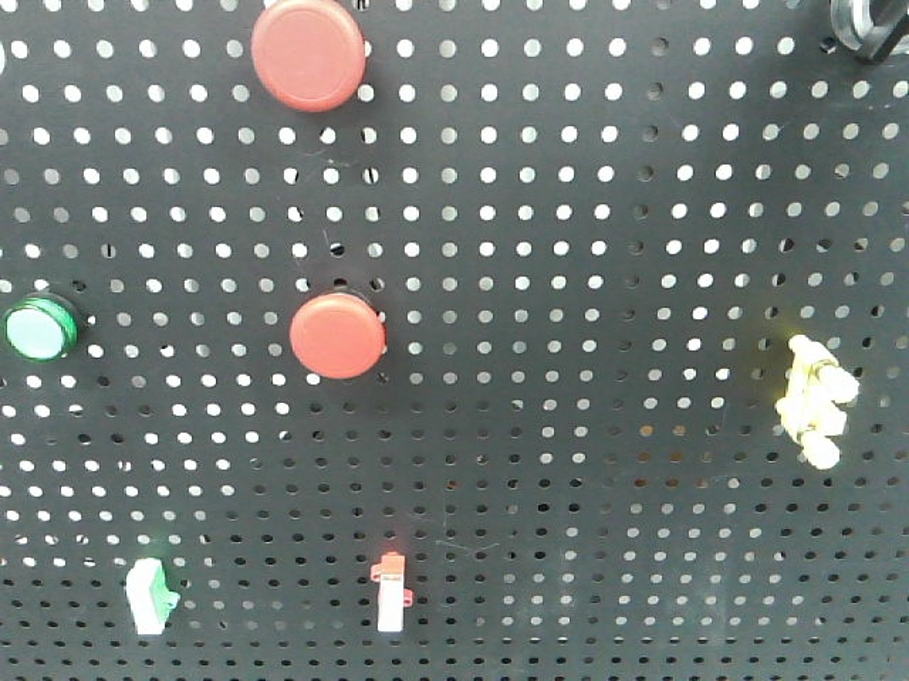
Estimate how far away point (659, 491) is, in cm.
35.7
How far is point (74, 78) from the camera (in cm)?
26.3
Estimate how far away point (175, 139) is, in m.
0.28
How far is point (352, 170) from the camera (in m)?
0.28
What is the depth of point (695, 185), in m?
0.29
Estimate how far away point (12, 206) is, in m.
0.28
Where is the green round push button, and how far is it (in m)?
(36, 328), 0.294 m
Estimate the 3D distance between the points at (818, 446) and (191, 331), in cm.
27.8
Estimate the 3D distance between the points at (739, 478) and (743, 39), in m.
0.21
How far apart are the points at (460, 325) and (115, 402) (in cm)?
16.6
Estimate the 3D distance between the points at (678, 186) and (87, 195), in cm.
24.0
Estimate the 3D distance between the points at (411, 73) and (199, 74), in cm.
8.0
